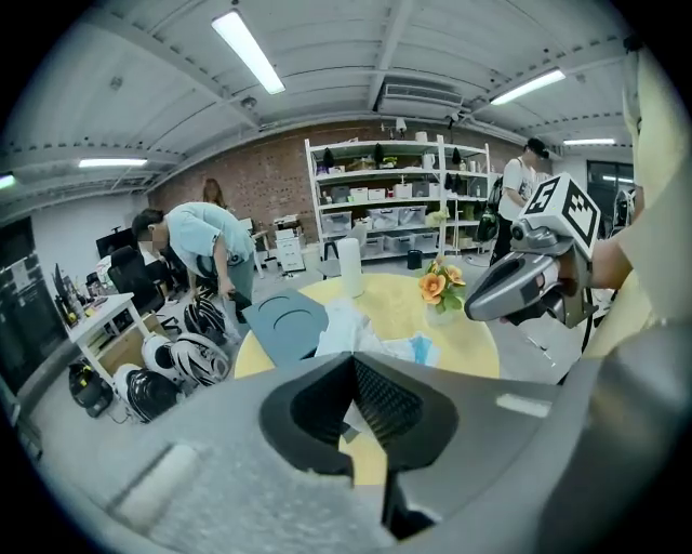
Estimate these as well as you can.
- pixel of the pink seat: not in this picture
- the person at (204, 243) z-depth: 0.72 m
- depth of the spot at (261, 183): 2.60 m
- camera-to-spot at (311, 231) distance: 2.95 m
